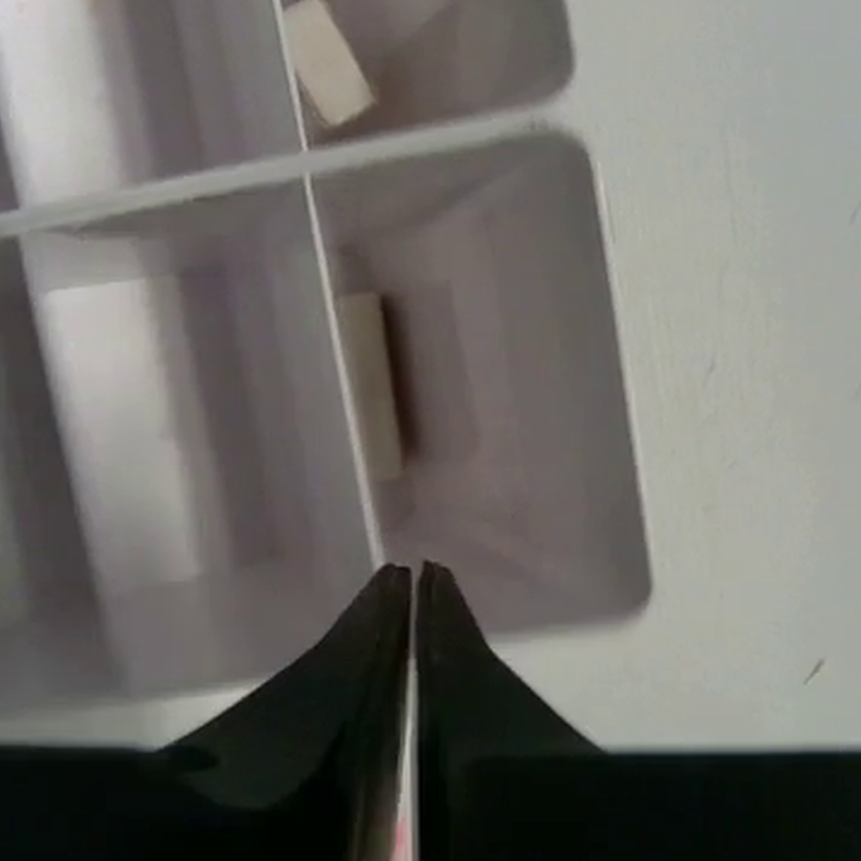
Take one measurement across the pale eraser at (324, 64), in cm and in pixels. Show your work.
Actual span ≈ 3.0 cm
Edge pixels: (295, 5), (352, 119)
Span in the image = √((352 − 295)² + (119 − 5)²) = 127 px
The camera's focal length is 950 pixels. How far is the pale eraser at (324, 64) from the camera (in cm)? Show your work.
Distance from the camera = focal length × actual span / span in the image = 950 × 3.0 / 127 = 22.4 cm
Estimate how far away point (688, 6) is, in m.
0.333
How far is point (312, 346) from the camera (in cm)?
19.2
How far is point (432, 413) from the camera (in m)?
0.266
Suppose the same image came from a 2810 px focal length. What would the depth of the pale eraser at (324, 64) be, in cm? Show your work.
Distance from the camera = focal length × actual span / span in the image = 2810 × 3.0 / 127 = 66.4 cm
